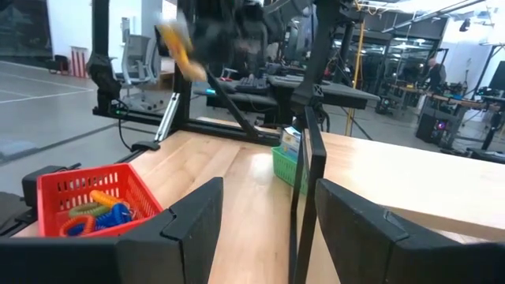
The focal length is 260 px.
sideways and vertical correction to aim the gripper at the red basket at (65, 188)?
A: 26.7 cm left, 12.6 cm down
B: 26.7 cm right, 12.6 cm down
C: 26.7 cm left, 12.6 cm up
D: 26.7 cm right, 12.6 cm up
A: 26.7 cm left, 12.6 cm down
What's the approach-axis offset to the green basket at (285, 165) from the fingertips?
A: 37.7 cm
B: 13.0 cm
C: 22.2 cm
A: 37.7 cm
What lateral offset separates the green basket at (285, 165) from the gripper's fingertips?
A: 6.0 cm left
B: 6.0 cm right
B: 6.0 cm right
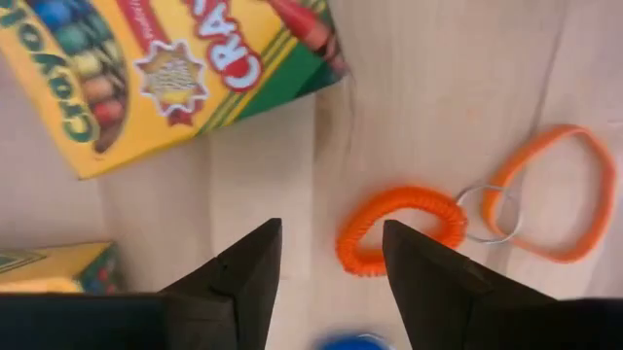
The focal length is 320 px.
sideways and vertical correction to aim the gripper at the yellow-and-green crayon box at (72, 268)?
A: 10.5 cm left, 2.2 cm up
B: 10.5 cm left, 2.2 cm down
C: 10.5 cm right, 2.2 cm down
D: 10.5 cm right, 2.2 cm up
B: 10.5 cm left, 2.2 cm down
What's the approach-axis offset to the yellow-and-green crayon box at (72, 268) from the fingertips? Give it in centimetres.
0.8 cm.
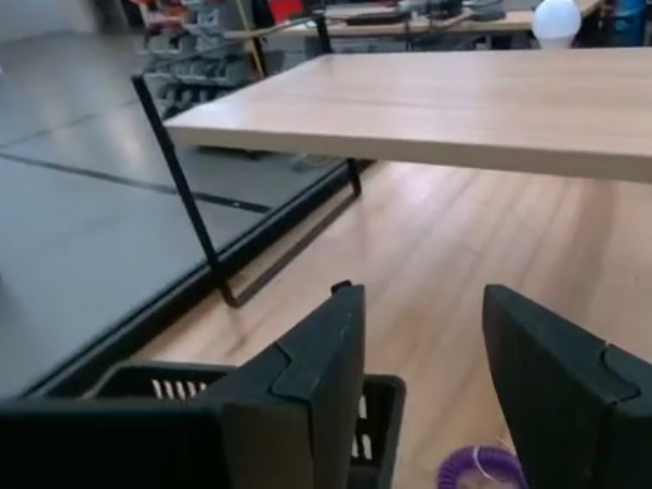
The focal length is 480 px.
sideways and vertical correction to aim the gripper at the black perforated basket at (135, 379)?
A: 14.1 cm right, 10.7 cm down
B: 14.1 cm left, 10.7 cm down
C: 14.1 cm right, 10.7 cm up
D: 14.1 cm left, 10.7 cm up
B: 14.1 cm left, 10.7 cm down
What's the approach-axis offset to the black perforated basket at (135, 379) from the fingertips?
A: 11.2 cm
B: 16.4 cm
A: 11.2 cm
